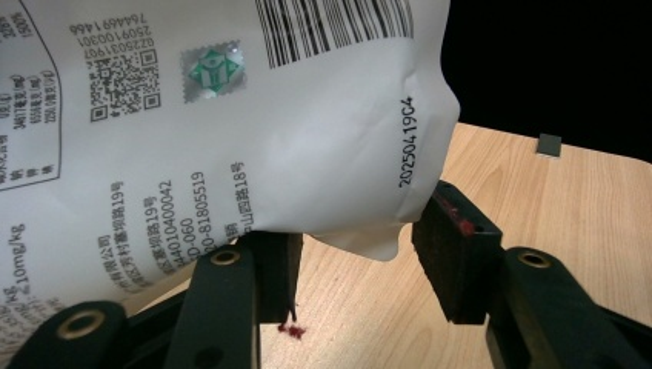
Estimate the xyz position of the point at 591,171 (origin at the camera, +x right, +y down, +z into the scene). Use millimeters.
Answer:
(242, -12, 302)

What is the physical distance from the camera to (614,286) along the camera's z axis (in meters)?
0.203

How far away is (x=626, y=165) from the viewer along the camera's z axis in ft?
1.017

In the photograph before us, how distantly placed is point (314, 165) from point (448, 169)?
26.9cm

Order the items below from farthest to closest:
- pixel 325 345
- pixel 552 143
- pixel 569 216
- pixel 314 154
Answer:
1. pixel 552 143
2. pixel 569 216
3. pixel 325 345
4. pixel 314 154

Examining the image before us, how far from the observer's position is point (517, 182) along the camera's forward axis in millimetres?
292

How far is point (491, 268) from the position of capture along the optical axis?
7.2 centimetres

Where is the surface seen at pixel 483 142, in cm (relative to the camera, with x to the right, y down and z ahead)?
(16.5, -4.5, 35.0)

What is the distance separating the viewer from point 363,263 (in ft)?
0.729

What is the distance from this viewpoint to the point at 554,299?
0.185 feet

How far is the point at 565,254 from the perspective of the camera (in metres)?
0.225

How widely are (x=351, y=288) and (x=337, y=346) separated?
1.51 inches

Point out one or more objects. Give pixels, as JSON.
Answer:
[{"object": "barcode", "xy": [334, 26]}]

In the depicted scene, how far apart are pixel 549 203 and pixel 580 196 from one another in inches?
1.27

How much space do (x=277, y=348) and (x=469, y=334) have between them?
104 millimetres

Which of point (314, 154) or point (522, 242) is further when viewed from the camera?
point (522, 242)

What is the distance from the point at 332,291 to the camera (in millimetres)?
205

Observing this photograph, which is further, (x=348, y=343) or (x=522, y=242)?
(x=522, y=242)
